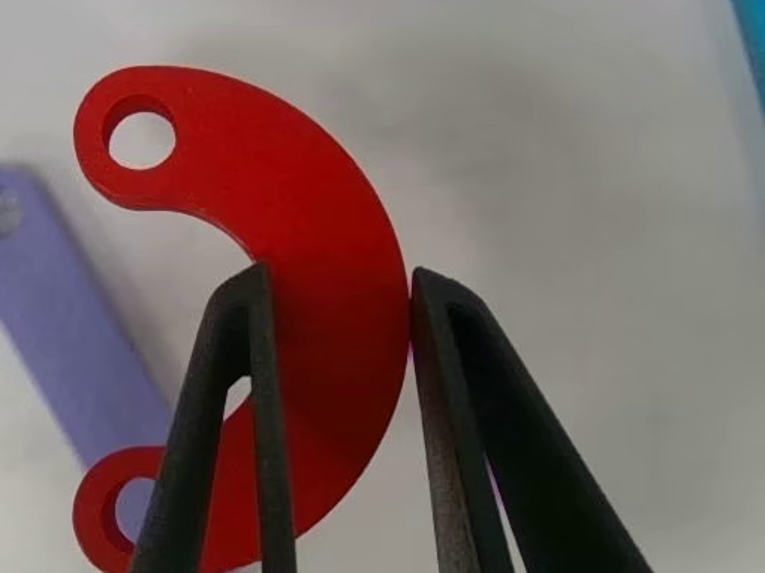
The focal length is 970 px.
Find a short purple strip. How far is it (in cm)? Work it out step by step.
Position in the image: (62, 319)
Edges: (10, 342), (101, 290)
Size in the image = √((101 - 10)² + (342 - 290)²) = 105 px
True size ≈ 2.0 cm
Depth = focal length · true size / size in the image = 970 · 2.0 / 105 = 18.5 cm
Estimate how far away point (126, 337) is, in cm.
18.1
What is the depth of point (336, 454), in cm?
13.6
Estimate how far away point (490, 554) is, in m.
0.084
